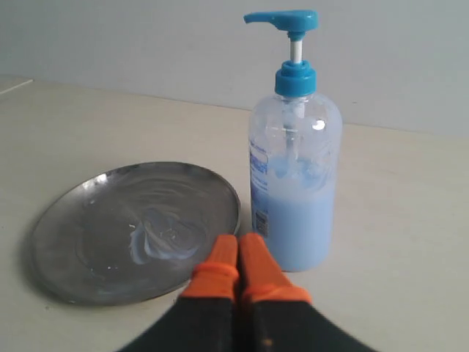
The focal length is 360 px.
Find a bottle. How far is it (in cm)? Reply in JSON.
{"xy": [294, 182], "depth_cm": 33.0}
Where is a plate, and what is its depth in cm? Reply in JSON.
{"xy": [133, 227], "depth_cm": 47.0}
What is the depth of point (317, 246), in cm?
38.3
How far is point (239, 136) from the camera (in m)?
0.67
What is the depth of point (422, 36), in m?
0.55
